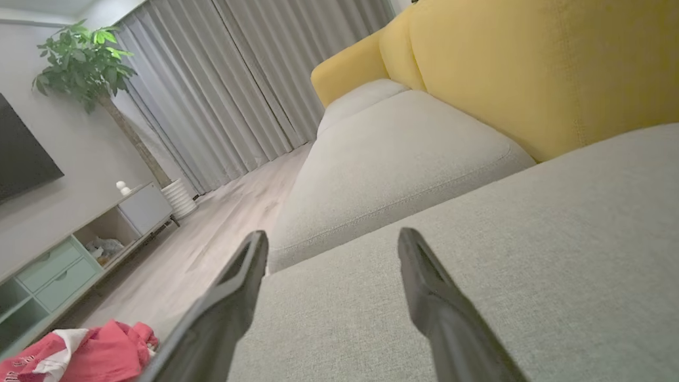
I want to know how far the point at (x=422, y=297) is from the point at (x=10, y=289). I need it in m.
Approximately 2.47 m
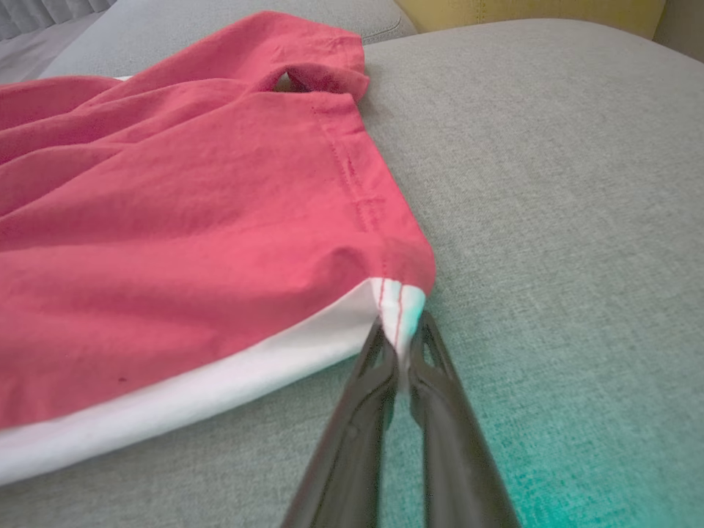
I want to know how far the point at (x=122, y=281) is from the point at (x=596, y=281). I need it in m.
Approximately 0.16 m
